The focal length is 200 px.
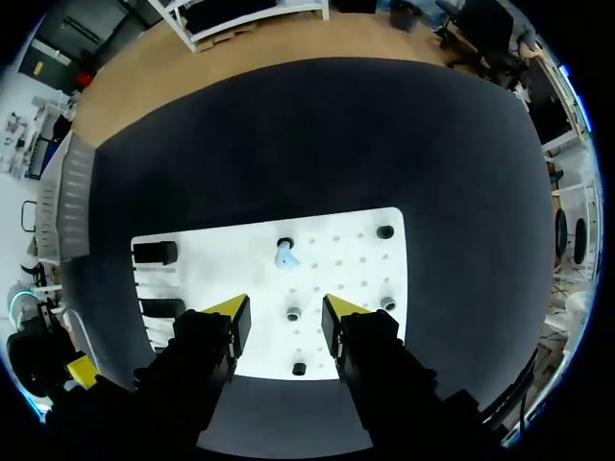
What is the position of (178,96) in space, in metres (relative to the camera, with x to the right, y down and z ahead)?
(-0.163, -0.180, 0.210)

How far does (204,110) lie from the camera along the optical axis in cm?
19.6

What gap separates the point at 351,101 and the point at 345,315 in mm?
189

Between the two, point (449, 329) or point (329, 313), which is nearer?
point (329, 313)

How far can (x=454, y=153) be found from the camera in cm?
15.2

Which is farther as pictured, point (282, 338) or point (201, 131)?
point (201, 131)

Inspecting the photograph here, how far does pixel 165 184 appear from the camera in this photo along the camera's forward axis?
19.7 cm

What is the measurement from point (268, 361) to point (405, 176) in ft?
0.708

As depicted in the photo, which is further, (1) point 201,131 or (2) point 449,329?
(1) point 201,131

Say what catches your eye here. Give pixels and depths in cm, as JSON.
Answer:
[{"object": "matching earbud", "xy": [286, 254], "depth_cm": 14.7}, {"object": "white board", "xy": [346, 265], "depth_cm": 15.9}]

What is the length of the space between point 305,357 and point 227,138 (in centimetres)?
22.7

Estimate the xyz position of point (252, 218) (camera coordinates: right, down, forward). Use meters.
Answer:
(-0.037, -0.005, 0.178)

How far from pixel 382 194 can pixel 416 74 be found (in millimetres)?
171

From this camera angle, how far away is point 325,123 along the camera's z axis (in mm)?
174

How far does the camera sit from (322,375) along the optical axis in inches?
6.14

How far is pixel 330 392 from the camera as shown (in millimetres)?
157

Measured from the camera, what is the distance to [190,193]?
19.0cm

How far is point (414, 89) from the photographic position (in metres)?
0.161
